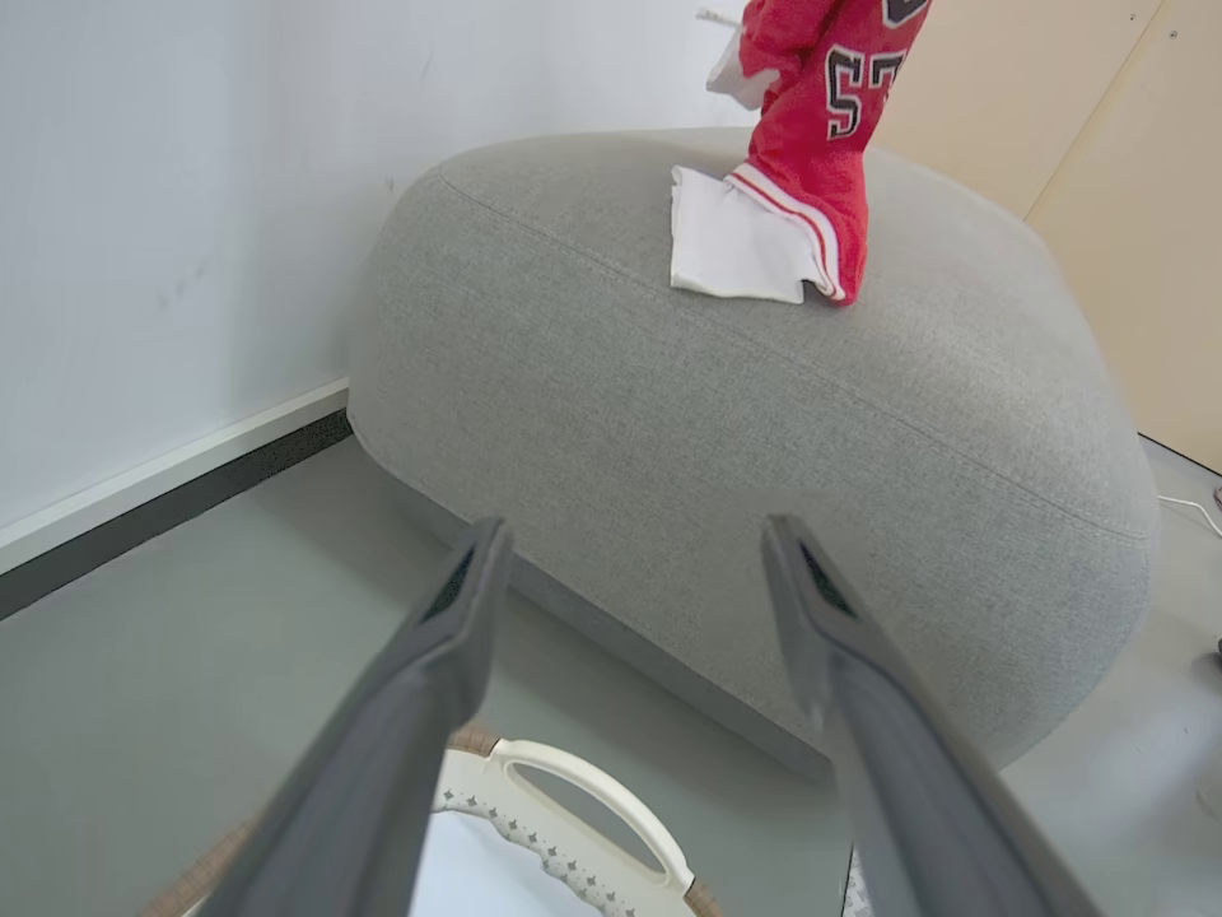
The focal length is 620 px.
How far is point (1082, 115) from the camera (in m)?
1.08
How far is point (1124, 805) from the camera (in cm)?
61.5
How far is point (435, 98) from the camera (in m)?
0.54
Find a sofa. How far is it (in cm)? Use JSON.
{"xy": [696, 420], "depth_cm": 36.3}
